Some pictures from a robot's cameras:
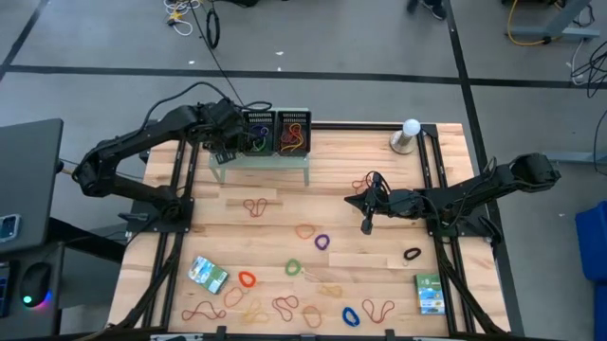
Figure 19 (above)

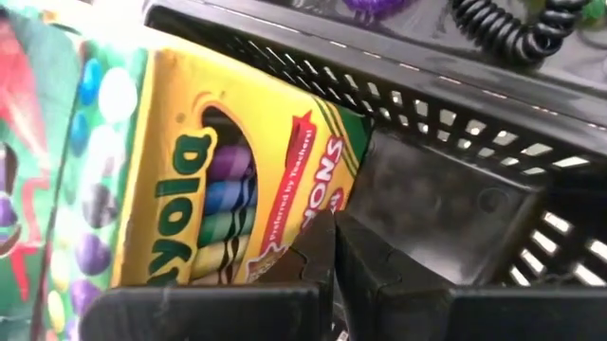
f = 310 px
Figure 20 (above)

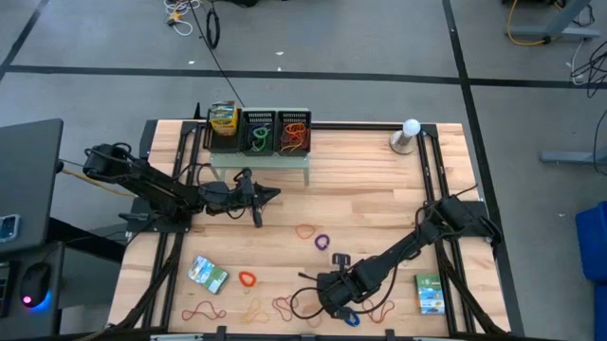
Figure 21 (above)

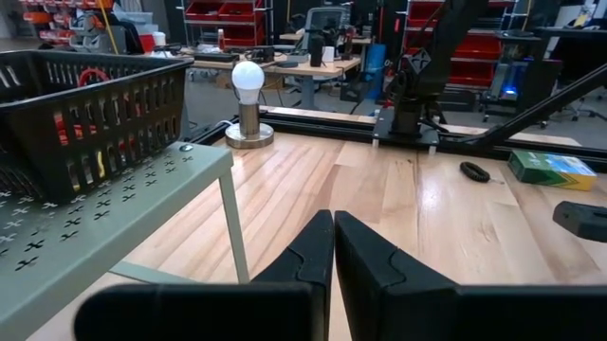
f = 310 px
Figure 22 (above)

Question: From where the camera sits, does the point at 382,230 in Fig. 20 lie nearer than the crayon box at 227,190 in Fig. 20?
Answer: No.

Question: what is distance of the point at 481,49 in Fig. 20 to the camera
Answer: 10.2 centimetres.

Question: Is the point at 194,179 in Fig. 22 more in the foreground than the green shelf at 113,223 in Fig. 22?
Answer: No.

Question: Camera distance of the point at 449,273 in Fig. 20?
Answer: 11.9 centimetres.

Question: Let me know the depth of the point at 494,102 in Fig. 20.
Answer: 6.4 centimetres.

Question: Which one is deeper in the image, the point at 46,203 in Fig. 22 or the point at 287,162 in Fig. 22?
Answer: The point at 287,162 in Fig. 22.

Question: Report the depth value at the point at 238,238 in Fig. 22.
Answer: 23.8 centimetres.

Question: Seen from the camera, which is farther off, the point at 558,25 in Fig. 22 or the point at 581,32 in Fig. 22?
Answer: The point at 558,25 in Fig. 22.

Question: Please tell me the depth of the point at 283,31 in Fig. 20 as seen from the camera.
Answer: 8.3 centimetres.

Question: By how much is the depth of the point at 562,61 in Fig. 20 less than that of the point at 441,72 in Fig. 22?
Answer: 42.8 centimetres.

